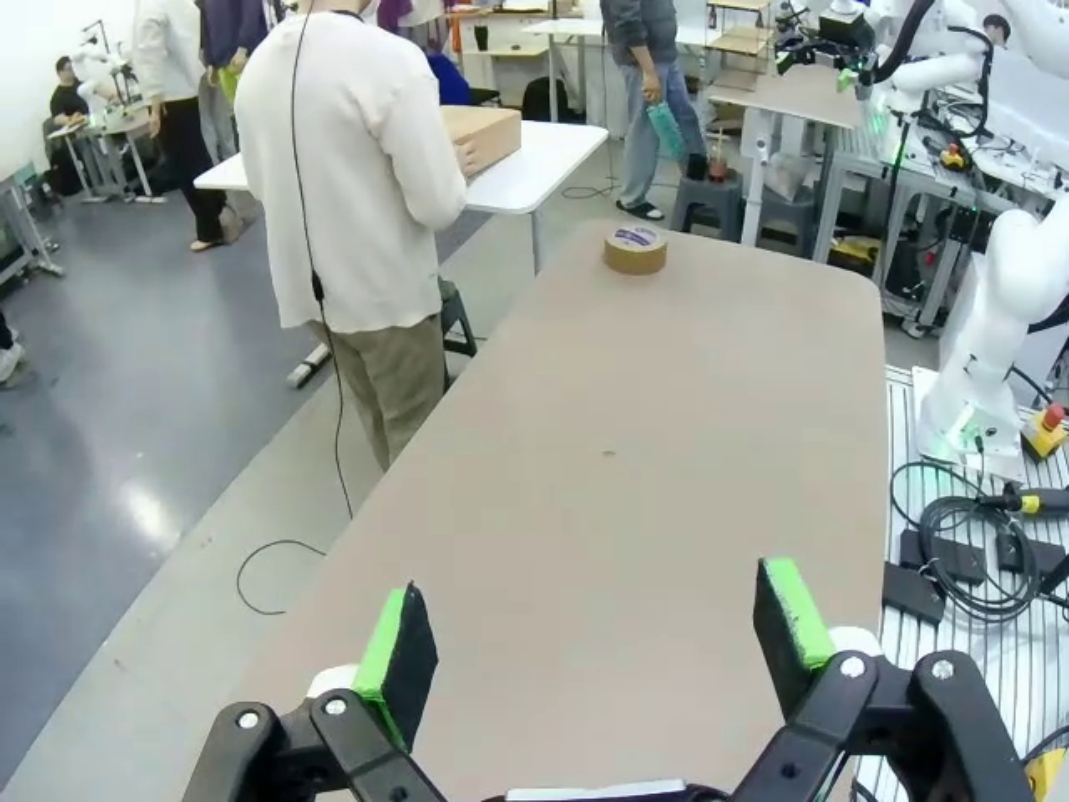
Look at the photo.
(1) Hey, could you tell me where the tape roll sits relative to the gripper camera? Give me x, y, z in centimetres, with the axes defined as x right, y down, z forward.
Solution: (17.7, -26.5, 98.8)
